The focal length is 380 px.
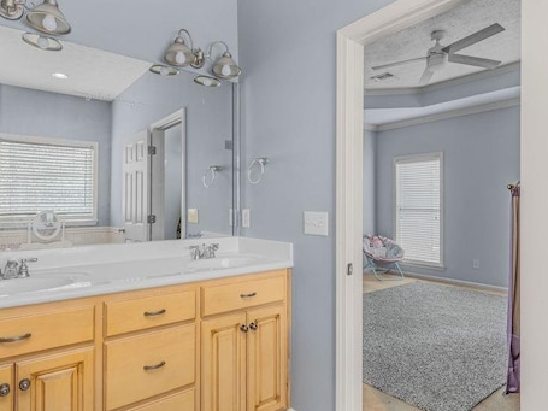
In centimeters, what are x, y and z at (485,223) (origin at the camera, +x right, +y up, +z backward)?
(291, -24, -535)

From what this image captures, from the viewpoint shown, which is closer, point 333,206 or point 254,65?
point 333,206

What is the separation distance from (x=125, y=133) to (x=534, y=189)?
1937mm

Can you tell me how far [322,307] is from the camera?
6.53 ft

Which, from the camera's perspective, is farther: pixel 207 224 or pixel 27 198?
pixel 207 224

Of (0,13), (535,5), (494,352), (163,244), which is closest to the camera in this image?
(535,5)

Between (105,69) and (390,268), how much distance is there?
5.48m

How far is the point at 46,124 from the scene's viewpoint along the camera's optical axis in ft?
6.20

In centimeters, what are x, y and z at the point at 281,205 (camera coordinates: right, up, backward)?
(4, 0, -223)

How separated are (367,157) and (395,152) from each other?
1.54ft

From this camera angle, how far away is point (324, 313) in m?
1.98

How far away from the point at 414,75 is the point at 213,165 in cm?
322

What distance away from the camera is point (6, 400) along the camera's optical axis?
4.21ft

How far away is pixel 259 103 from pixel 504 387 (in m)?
2.45

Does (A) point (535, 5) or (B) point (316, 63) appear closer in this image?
(A) point (535, 5)

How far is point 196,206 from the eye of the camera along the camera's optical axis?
242 cm

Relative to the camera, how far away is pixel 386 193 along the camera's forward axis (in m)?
6.65

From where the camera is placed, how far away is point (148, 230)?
7.16ft

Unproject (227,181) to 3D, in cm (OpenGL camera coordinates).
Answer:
(-32, 16, -253)

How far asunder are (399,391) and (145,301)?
5.96 feet

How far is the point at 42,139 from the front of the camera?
187cm

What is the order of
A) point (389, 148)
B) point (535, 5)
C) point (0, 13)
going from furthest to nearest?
point (389, 148) → point (0, 13) → point (535, 5)

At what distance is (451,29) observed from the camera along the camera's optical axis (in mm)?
3366
